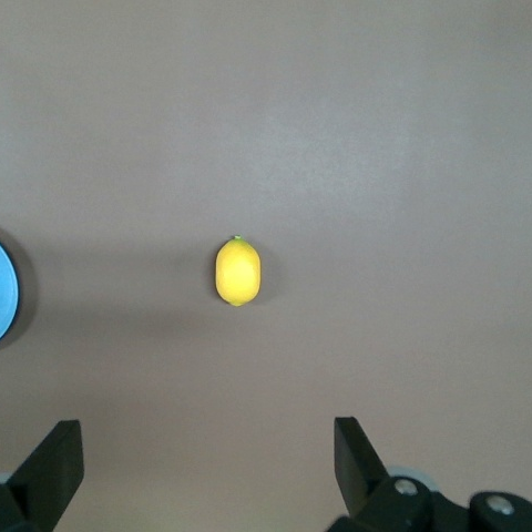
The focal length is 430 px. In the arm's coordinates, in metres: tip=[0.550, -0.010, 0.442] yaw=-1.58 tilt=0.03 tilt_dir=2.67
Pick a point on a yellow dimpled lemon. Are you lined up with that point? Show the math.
Yellow dimpled lemon: pixel (238, 259)
Going straight down, the gripper lands at: (230, 271)
Offset right in the image ≈ 0.011 m
Offset up in the image ≈ 0.014 m
Image right, in the arm's axes = (cos(yaw), sin(yaw)) = (cos(-1.58), sin(-1.58)) = (-0.009, -1.000)
Image up, in the arm's axes = (-sin(yaw), cos(yaw)) = (1.000, -0.009)
Move = offset right × image right + offset up × image up = 0.011 × (-0.009, -1.000) + 0.014 × (1.000, -0.009) = (0.014, -0.011) m
Target = tip + move = (0.550, -0.010) + (0.014, -0.011) = (0.564, -0.021) m
Distance to move = √(0.014² + (-0.011)²) = 0.018 m
Lined up (within 0.02 m)? 0.018 < 0.02, so yes
